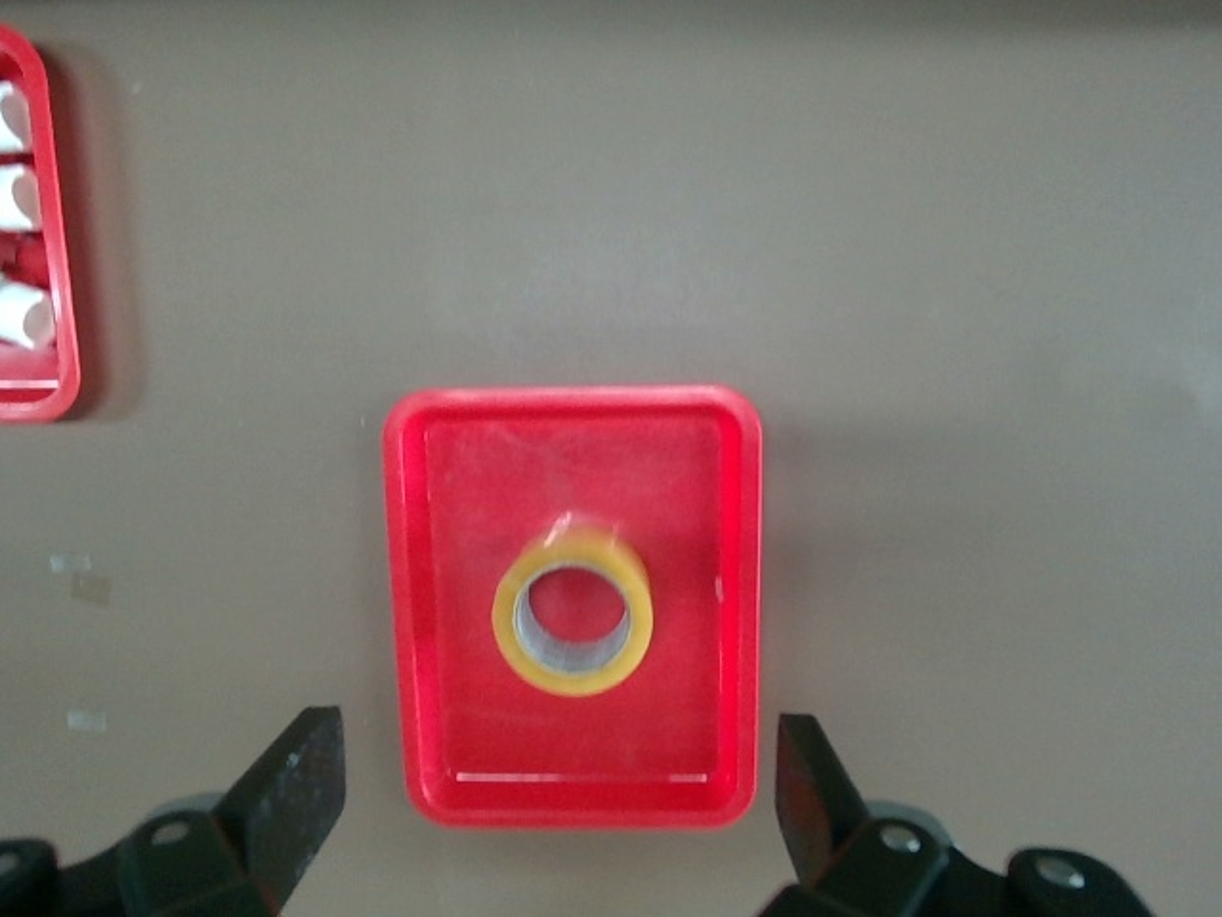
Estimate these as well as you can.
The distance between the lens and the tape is 565 millimetres.
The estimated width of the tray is 267 millimetres.
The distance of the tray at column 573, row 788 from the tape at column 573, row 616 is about 139 millimetres.
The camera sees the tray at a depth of 577 millimetres.
